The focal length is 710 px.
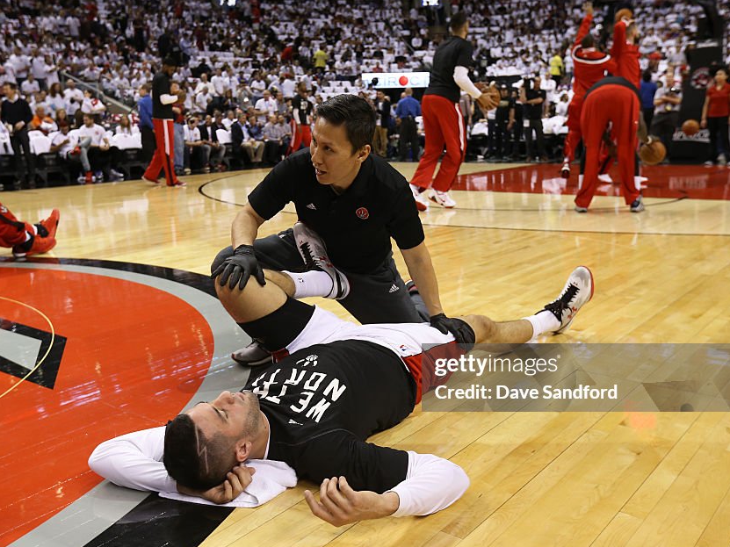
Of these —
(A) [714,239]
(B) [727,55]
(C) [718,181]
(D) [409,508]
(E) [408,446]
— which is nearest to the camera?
(D) [409,508]

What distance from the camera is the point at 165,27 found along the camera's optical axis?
21.5 metres

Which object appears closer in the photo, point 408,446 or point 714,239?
point 408,446

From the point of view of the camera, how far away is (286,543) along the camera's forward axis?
1865mm

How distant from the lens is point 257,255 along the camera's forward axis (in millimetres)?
3263

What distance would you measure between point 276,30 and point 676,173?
1753 cm

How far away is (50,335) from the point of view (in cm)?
357

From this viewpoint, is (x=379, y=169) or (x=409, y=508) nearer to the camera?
(x=409, y=508)

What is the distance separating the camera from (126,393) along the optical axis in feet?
9.32

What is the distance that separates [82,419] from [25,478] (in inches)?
17.1

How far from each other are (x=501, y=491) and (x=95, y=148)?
11656 mm

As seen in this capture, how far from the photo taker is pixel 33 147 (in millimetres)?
11530

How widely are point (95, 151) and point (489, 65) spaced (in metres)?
14.9

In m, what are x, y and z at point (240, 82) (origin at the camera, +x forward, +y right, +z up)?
(18.40, -3.27, 4.98)

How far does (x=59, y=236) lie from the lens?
642cm

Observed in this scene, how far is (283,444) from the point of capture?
2.09m

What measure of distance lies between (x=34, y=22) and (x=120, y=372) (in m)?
17.5

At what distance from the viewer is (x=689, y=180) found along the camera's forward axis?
9.68 metres

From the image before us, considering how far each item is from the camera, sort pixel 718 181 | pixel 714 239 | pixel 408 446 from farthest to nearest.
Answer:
pixel 718 181 > pixel 714 239 > pixel 408 446

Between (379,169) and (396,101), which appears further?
(396,101)

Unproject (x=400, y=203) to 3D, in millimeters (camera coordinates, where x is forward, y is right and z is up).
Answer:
(2911, 143, 288)

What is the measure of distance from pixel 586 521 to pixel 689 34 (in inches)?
874

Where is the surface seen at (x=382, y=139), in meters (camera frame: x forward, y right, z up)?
(15.83, 0.39, 3.00)
